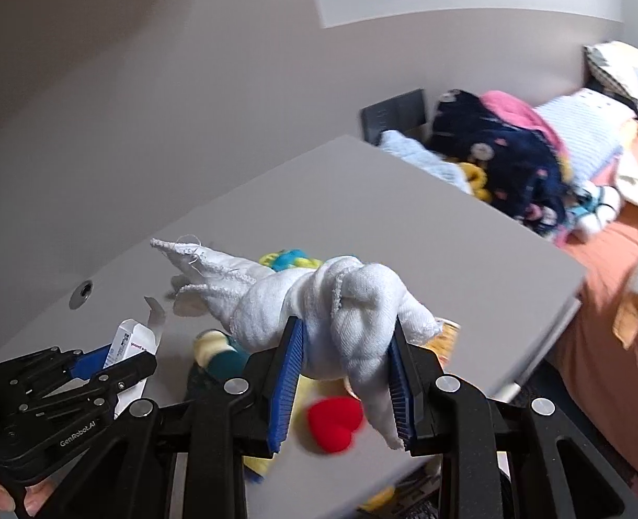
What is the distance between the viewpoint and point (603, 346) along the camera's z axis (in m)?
0.504

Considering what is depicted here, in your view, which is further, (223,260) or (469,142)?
(469,142)

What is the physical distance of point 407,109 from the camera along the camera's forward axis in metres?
0.624

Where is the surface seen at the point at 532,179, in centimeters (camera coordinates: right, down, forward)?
(36.0, -13.3, 44.5)

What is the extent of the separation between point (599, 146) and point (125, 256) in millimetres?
1157

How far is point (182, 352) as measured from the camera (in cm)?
33.1

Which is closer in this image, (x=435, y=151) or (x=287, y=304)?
(x=287, y=304)

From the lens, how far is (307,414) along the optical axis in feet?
0.837

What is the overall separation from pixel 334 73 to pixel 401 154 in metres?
0.210

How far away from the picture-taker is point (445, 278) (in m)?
0.316

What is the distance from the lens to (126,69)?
1.125ft

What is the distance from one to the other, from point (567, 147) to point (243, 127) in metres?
0.751

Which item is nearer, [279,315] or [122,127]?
[279,315]

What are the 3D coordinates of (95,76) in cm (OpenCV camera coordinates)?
(-32.9, -25.4, 32.1)

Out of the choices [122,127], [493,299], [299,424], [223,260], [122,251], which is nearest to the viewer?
[223,260]

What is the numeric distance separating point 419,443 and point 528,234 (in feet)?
1.157

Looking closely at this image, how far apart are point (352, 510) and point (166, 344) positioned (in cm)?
27.0

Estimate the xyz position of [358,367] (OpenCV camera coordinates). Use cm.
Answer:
(1.3, 3.5, 10.1)

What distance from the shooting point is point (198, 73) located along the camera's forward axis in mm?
405

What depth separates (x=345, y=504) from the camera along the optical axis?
0.194 metres

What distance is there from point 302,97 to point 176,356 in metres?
0.454

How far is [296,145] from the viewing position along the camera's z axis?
564mm

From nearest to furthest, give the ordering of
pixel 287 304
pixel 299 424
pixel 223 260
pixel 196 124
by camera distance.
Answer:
pixel 287 304, pixel 223 260, pixel 299 424, pixel 196 124
